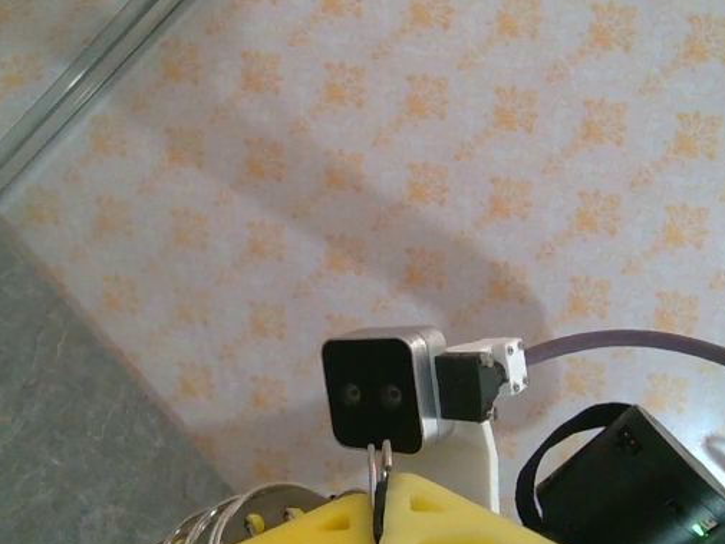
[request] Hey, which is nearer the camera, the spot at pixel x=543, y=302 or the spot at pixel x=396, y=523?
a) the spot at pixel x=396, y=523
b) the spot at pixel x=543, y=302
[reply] a
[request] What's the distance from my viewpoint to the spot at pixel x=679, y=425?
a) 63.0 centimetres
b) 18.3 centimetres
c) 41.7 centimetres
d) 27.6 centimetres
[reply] a
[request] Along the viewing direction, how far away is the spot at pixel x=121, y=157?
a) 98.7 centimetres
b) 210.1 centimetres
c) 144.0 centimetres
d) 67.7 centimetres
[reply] d
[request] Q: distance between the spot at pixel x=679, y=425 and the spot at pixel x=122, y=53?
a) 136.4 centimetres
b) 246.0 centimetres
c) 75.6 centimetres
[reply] c
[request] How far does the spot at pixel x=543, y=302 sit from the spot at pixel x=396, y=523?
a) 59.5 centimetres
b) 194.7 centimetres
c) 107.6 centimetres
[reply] a
